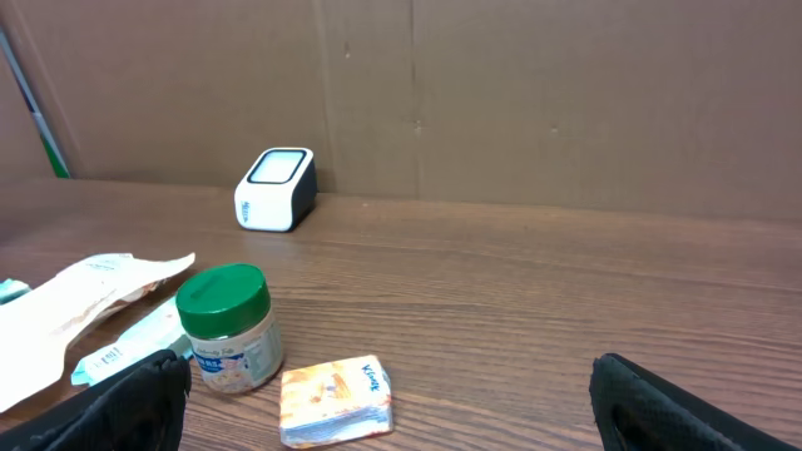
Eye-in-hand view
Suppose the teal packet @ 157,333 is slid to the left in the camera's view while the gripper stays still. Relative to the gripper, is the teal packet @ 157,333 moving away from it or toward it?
away from it
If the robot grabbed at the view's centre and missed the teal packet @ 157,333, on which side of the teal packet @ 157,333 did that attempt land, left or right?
right
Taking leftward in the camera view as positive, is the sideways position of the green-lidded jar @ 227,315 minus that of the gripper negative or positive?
positive
